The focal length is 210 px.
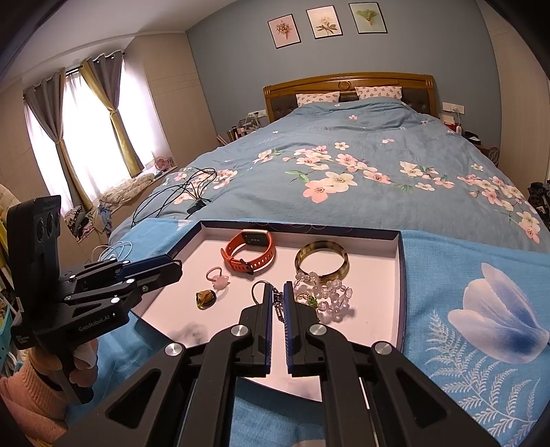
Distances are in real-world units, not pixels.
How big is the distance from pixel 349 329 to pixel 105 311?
0.627 feet

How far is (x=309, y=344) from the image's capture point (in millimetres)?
76

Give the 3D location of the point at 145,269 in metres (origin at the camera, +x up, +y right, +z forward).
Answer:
(-0.029, -0.124, 0.172)

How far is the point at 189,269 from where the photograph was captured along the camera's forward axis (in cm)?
29.0

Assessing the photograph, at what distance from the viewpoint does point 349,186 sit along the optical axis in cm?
48.8

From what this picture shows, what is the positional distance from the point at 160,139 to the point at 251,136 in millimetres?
1434

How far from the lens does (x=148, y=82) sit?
5.112 feet

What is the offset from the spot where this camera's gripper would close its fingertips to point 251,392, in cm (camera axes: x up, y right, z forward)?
(-9.3, -2.2, 1.3)

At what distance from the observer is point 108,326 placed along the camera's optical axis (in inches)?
3.66

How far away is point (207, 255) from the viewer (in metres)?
0.305

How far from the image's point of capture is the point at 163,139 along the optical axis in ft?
6.679

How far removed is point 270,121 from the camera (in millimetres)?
2143

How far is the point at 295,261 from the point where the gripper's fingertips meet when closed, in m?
0.116

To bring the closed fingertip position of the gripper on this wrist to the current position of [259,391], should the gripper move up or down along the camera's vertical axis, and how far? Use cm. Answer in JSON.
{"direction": "down", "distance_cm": 9.1}

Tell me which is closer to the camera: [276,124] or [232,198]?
[232,198]

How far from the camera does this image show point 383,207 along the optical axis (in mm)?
406

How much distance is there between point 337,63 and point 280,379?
7.714 feet

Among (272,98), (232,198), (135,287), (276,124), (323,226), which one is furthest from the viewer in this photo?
(272,98)

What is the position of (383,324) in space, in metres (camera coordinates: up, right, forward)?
(-0.078, 0.098, 0.163)

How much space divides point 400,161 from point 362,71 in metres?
1.571

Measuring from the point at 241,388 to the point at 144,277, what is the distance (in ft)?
0.408

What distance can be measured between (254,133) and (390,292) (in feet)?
5.111

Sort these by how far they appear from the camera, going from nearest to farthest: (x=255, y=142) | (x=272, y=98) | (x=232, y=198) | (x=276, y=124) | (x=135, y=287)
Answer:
(x=135, y=287) → (x=232, y=198) → (x=255, y=142) → (x=276, y=124) → (x=272, y=98)

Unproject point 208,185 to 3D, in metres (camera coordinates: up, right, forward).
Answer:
(0.232, -0.300, 0.880)

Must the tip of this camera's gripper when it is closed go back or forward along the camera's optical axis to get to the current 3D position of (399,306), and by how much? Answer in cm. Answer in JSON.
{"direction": "forward", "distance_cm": 2.6}

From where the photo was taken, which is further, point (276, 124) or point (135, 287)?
point (276, 124)

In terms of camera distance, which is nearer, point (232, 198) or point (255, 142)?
point (232, 198)
